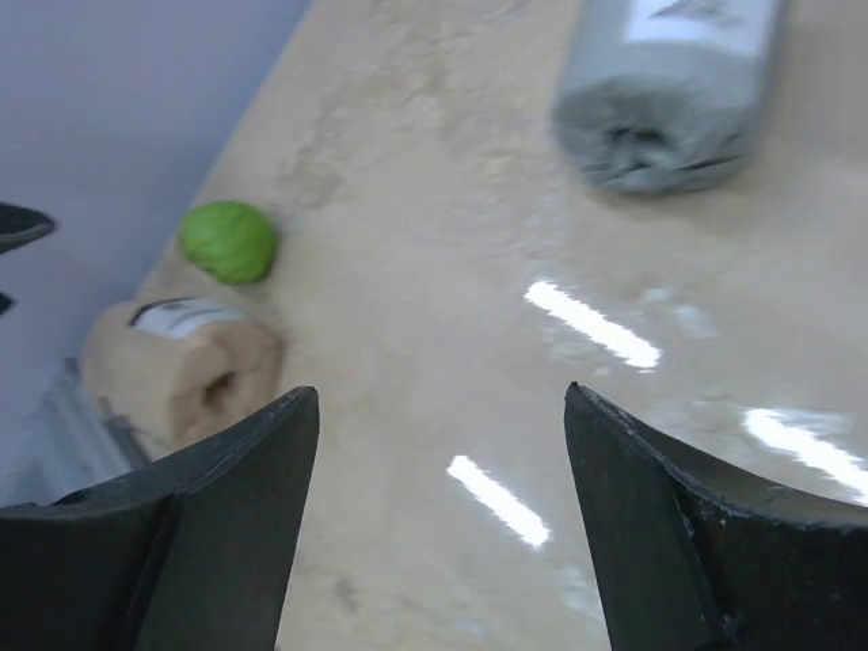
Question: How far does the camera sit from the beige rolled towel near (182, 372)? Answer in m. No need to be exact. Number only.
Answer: 0.36

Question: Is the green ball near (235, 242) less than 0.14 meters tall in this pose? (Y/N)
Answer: Y

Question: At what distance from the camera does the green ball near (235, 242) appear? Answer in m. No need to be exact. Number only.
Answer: 0.43

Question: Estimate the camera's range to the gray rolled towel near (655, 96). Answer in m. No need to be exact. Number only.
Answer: 0.24

